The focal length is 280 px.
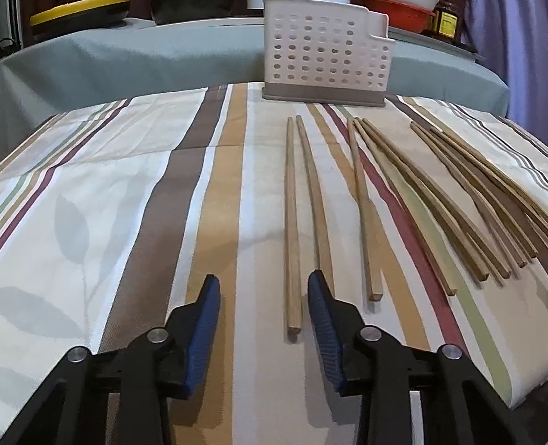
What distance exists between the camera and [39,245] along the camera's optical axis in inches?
5.55

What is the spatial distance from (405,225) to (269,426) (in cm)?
14.3

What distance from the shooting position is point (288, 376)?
10.1cm

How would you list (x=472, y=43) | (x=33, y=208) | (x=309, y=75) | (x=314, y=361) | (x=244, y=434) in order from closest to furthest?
(x=244, y=434) < (x=314, y=361) < (x=33, y=208) < (x=309, y=75) < (x=472, y=43)

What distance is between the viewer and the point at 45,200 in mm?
177

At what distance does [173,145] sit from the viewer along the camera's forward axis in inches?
9.68

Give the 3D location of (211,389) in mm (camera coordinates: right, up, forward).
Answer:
(-24, -67, 95)

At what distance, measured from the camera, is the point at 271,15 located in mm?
283

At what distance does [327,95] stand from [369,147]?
0.146m

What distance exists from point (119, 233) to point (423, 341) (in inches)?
7.07

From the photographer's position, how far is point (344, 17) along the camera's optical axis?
10.99 inches

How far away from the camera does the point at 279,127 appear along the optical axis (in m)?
0.282

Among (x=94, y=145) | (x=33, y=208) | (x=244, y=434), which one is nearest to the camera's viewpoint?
(x=244, y=434)

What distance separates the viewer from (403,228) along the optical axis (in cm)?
16.8

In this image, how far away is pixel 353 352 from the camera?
74 millimetres

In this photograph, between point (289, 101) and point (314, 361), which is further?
point (289, 101)

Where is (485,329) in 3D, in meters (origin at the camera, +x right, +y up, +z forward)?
(0.114, -0.058, 0.110)

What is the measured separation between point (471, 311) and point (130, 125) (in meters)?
0.369

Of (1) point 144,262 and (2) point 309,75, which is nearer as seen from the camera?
(1) point 144,262

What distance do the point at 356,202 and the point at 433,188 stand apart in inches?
3.08

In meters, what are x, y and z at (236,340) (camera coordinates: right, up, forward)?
(-0.016, -0.051, 0.112)

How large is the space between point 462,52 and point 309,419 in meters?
0.842

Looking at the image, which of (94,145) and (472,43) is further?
(472,43)
